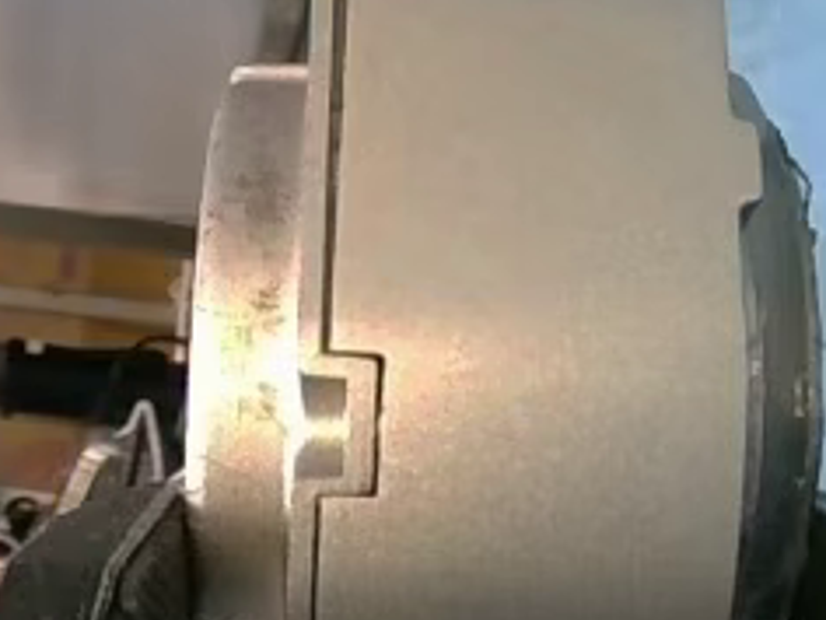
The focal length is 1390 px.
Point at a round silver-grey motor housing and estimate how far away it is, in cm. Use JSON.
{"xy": [509, 408], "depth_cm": 8.4}
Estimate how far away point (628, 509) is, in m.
0.084
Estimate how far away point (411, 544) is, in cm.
8.4
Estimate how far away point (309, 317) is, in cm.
8.5
